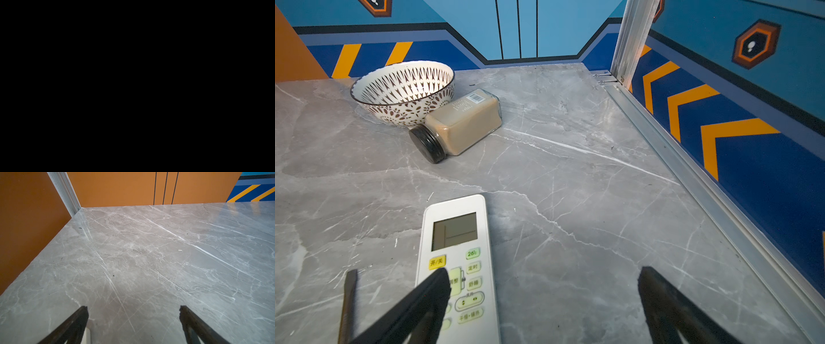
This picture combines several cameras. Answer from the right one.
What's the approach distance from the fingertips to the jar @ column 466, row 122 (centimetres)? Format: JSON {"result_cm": 16.3}
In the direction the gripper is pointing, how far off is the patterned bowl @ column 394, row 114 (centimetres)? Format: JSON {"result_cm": 15.6}
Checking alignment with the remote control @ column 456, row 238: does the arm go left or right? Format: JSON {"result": "left"}
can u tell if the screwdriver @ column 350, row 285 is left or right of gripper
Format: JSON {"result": "left"}
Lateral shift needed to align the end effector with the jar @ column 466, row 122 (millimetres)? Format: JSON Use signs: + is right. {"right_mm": -88}
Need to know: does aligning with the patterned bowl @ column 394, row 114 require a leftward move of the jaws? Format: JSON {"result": true}
